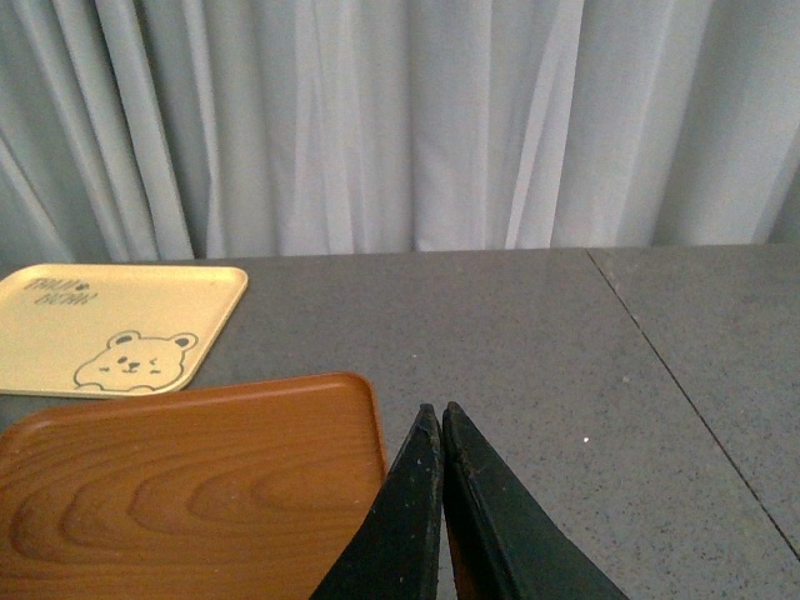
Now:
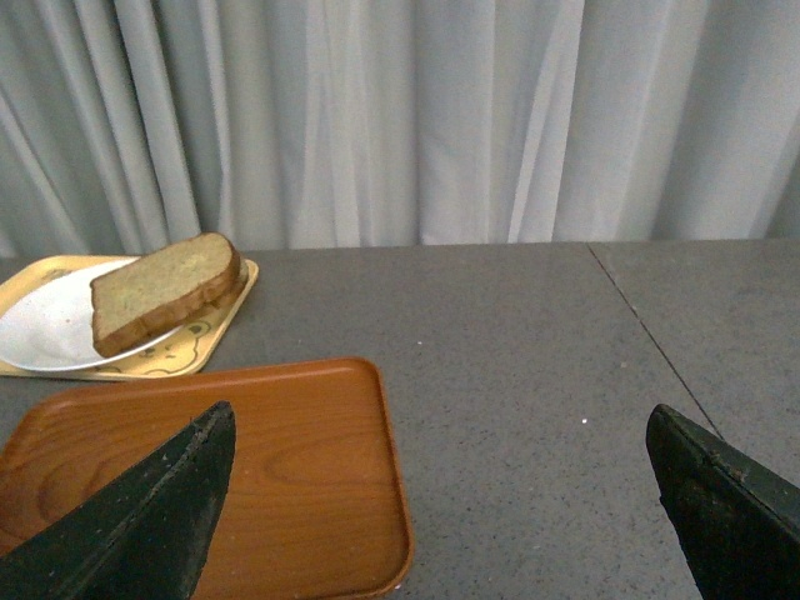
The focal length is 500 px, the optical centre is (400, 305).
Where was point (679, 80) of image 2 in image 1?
[681, 82]
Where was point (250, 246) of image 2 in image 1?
[240, 253]
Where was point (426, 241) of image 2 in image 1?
[422, 248]
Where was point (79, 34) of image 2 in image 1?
[59, 35]
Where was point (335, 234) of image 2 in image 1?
[328, 240]
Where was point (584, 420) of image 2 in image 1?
[585, 439]
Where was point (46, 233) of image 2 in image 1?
[29, 239]
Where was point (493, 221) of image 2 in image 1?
[490, 227]
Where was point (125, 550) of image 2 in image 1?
on the gripper
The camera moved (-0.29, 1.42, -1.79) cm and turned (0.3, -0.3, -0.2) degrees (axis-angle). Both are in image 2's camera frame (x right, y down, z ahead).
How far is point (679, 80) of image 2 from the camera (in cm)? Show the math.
In image 1: (681, 82)
Lens distortion: small
With the camera's turn undone = (681, 82) rotated by (-0.3, 0.3, 0.2) degrees = (685, 85)
Parallax in x = 685 - 679 = 6 px, too small to triangulate
Estimated depth ≈ 60.2 cm
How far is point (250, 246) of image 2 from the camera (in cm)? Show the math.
In image 1: (240, 253)
Lens distortion: small
With the camera's turn undone = (240, 253) rotated by (-0.3, 0.3, 0.2) degrees = (243, 255)
Parallax in y = 255 - 246 = 9 px, too small to triangulate
Estimated depth ≈ 71.0 cm
